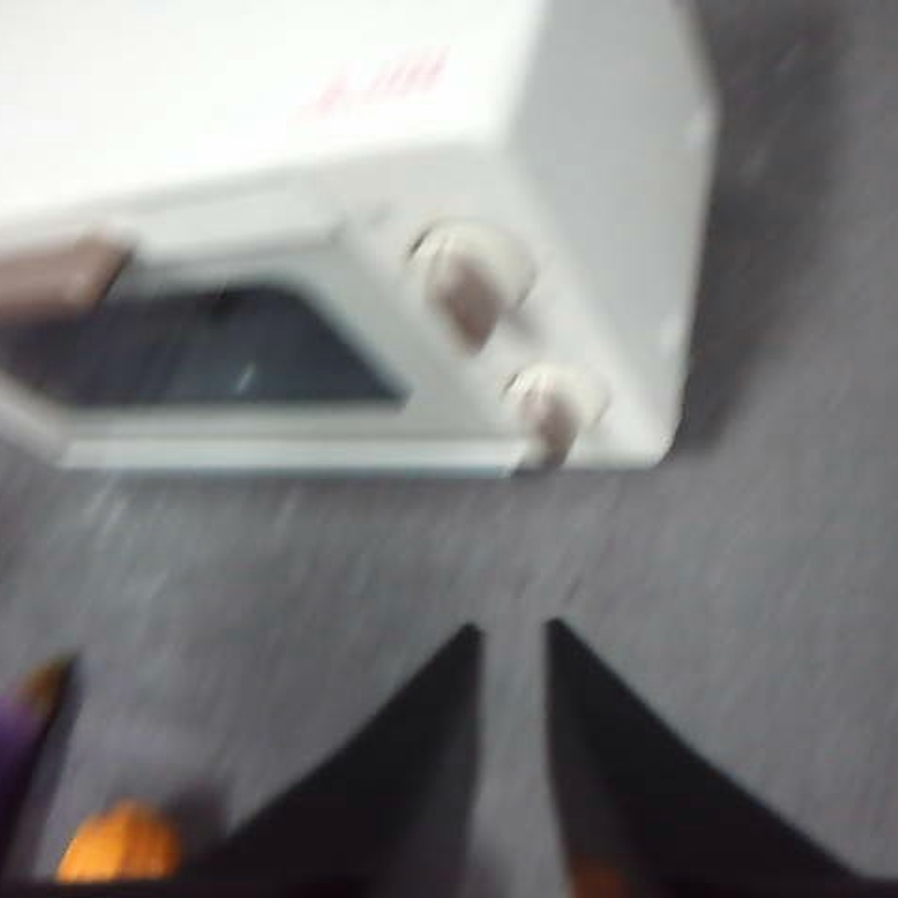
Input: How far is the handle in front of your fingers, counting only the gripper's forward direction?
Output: The handle is 165 mm ahead.
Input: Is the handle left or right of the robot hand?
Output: Left for the handle.
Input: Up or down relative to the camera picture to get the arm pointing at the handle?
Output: Shift up.
